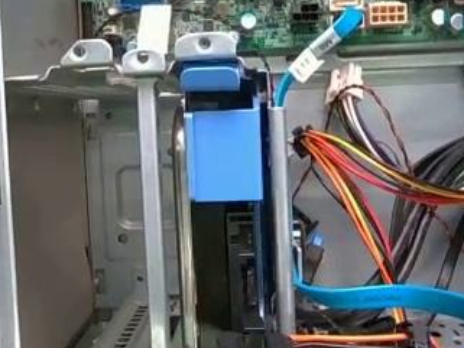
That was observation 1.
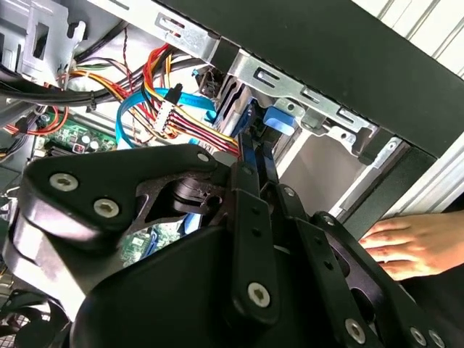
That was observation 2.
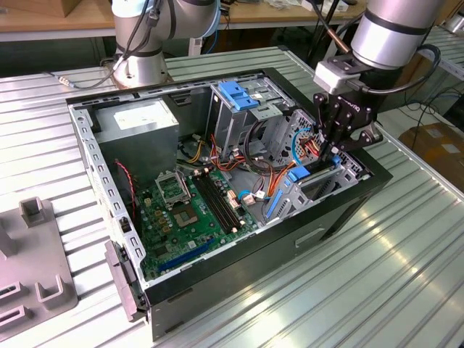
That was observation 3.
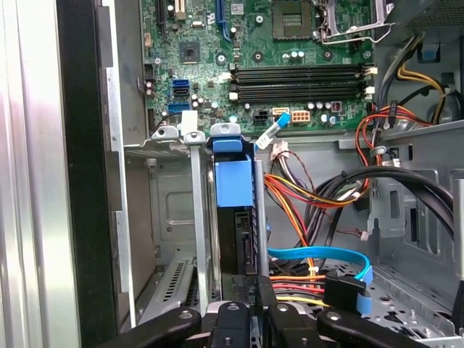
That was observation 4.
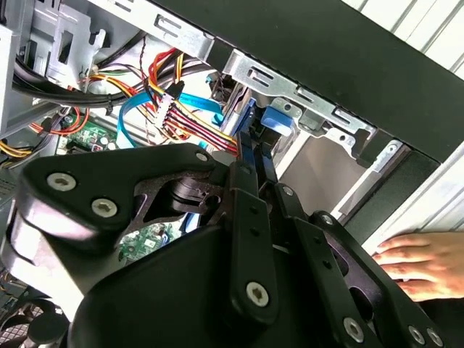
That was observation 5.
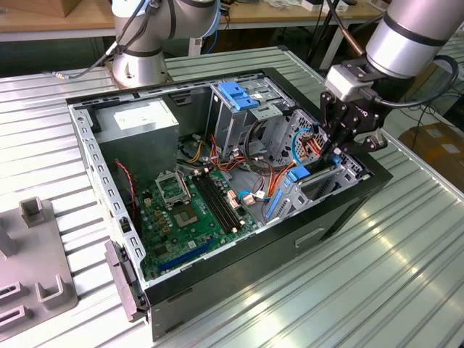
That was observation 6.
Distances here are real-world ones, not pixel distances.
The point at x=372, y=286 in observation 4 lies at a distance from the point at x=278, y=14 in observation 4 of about 28.6cm.
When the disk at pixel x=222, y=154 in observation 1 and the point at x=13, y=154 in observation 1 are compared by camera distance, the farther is the point at x=13, y=154 in observation 1.
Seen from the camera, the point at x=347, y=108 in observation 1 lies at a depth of 29.1cm.
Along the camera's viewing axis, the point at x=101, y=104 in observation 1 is 31.6cm out.
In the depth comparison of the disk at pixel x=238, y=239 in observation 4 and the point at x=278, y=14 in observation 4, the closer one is the disk at pixel x=238, y=239 in observation 4.
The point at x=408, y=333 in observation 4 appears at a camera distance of 18.7cm.
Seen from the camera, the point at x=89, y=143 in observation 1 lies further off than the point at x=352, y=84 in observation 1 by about 4.2cm.
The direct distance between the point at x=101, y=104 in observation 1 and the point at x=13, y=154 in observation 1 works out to 10.5cm.
